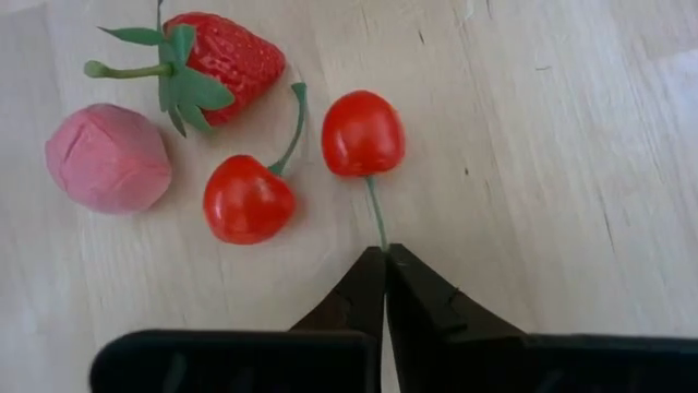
What is the Euclidean distance between the strawberry @ (233, 56) and the small round red toy fruit @ (362, 127)? Use centimeters. Reply in plain English.
The strawberry @ (233, 56) and the small round red toy fruit @ (362, 127) are 4 centimeters apart.
Does the small round red toy fruit @ (362, 127) fit in 5.1 centimeters of space side to side? True or false?
true
farther from camera: the strawberry @ (233, 56) or the green stem @ (299, 86)? Reply in plain English.
Between the green stem @ (299, 86) and the strawberry @ (233, 56), the one that lies farther from the camera is the green stem.
Tell me the distance from the viewpoint to the small round red toy fruit @ (362, 127). Use centimeters. Reply in plain English.
From the viewpoint of this photo, the small round red toy fruit @ (362, 127) is 10 centimeters away.
